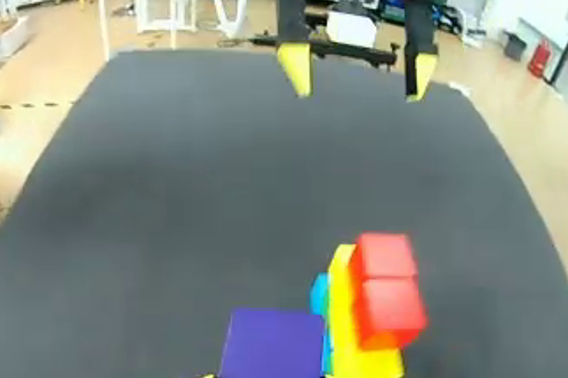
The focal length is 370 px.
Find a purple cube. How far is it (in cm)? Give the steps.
Location: (273, 347)
Opposite edges: (223, 359), (319, 369)
Size in pixels = √((319 − 223)² + (369 − 359)²) = 97 px
Physical size ≈ 2.8 cm
Depth = focal length × physical size / size in pixels = 370 × 2.8 / 97 = 10.7 cm
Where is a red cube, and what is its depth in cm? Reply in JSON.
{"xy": [389, 315], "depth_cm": 18.2}
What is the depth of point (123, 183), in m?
0.38
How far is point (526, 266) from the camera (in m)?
0.38
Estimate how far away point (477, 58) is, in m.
3.17
